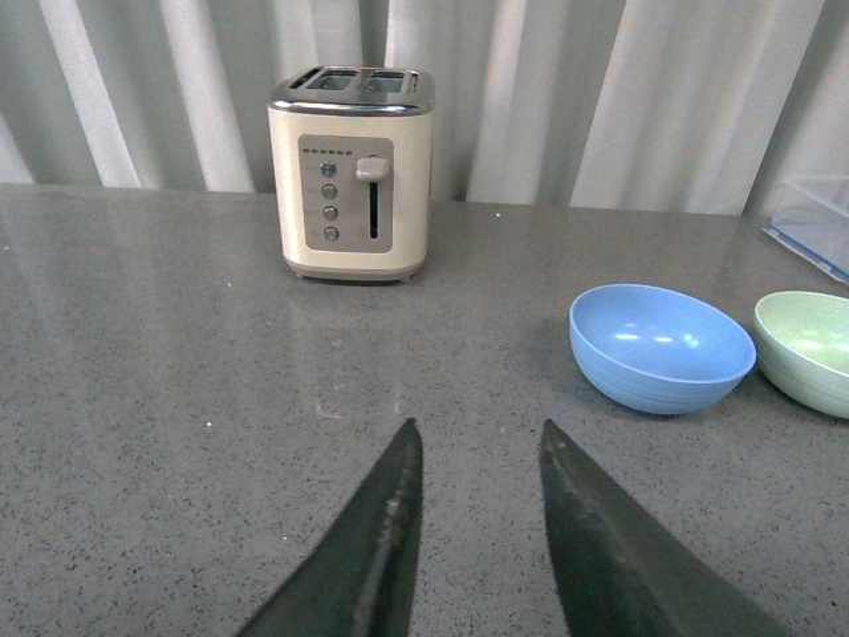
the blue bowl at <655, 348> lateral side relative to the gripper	right
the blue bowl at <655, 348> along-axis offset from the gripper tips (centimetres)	30.0
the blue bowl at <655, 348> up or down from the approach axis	down
